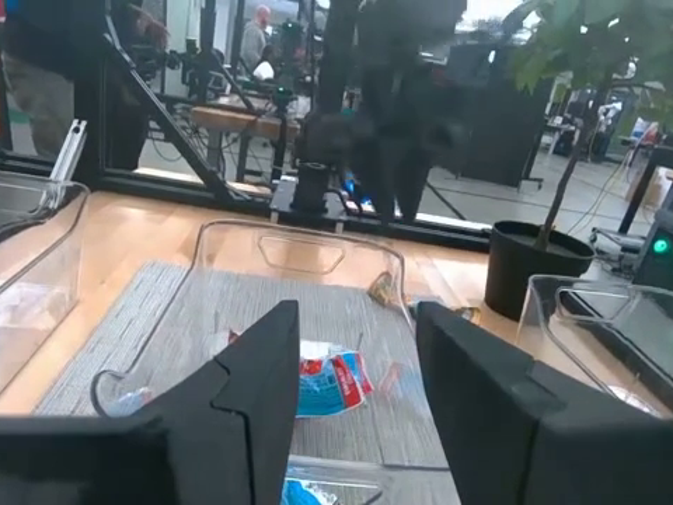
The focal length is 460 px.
Q: How far does the point at (x=52, y=368) lie from the point of view of this shot?
A: 101 millimeters
B: 220 millimeters
C: 325 millimeters
D: 149 millimeters
A: C
Q: How far away does the point at (x=519, y=331) sit from the point where this was shot?
A: 995 millimeters
B: 537 millimeters
C: 289 millimeters
D: 1844 millimeters
A: B
Q: What's the z-distance of the point at (x=456, y=361) from the camera?
A: 117 millimeters
B: 59 millimeters
C: 83 millimeters
D: 42 millimeters
A: C
Q: The point at (x=132, y=195) and the point at (x=201, y=394): which of them is farther from the lens?
A: the point at (x=201, y=394)
B: the point at (x=132, y=195)
A: B
Q: Along the viewing direction, how far away is the point at (x=372, y=241)?
A: 361 millimeters
B: 1370 millimeters
C: 185 millimeters
D: 703 millimeters
A: D
Q: What's the distance to the point at (x=505, y=291) from the camera position?
A: 277 millimeters
B: 561 millimeters
C: 1133 millimeters
A: B
Q: Kindly provide the distance between the point at (x=456, y=361) and the point at (x=132, y=195).
A: 742 millimeters
B: 479 millimeters
C: 309 millimeters
D: 1151 millimeters
A: A
